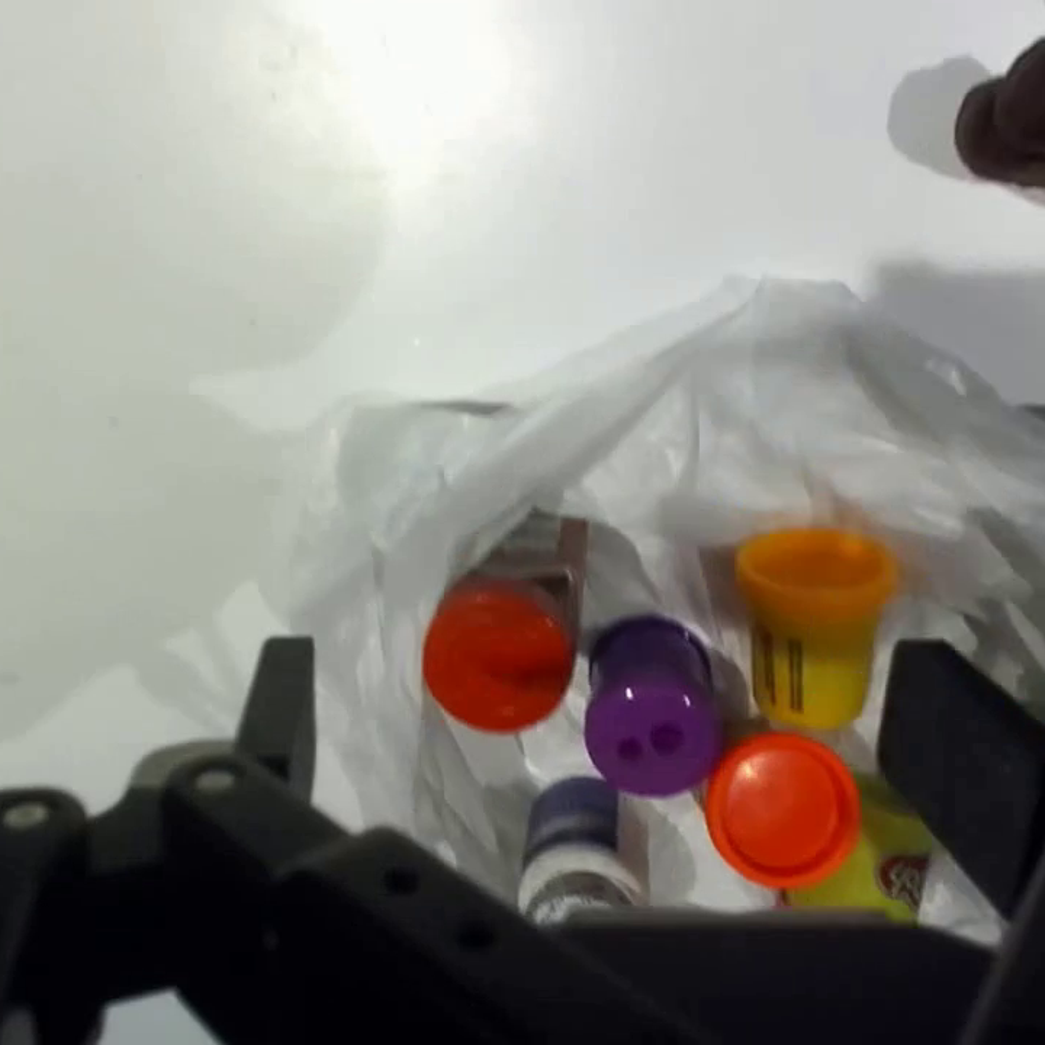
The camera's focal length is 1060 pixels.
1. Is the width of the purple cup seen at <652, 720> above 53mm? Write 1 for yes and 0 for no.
0
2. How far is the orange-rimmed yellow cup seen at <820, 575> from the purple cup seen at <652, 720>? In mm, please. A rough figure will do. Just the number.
75
